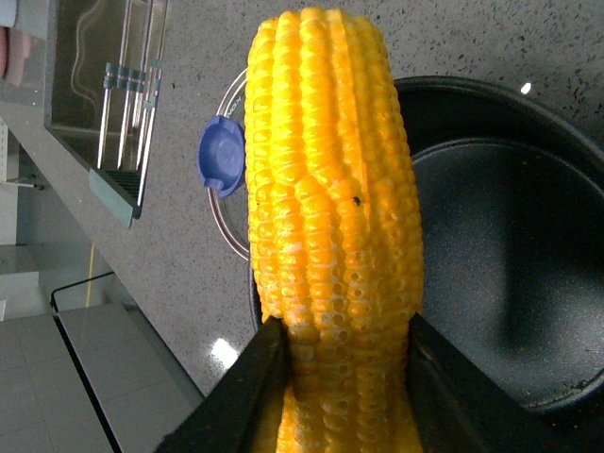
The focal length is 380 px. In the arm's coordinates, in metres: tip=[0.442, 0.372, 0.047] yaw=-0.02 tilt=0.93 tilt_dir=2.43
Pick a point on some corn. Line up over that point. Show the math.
Corn: at (336, 245)
Where the gripper would land: (331, 315)
Offset right in the image ≈ 0.011 m
Offset up in the image ≈ 0.019 m
Image right, in the arm's axes = (cos(yaw), sin(yaw)) = (cos(-0.02), sin(-0.02)) = (1.000, -0.020)
Image up, in the arm's axes = (-sin(yaw), cos(yaw)) = (0.020, 1.000)
Move = offset right × image right + offset up × image up = 0.011 × (1.000, -0.020) + 0.019 × (0.020, 1.000) = (0.011, 0.019) m
Goal = tip + move = (0.442, 0.372) + (0.011, 0.019) = (0.453, 0.391) m
Distance to move = √(0.011² + 0.019²) = 0.022 m
Lined up before the move (within 0.02 m)? 0.022 ≥ 0.02, so no
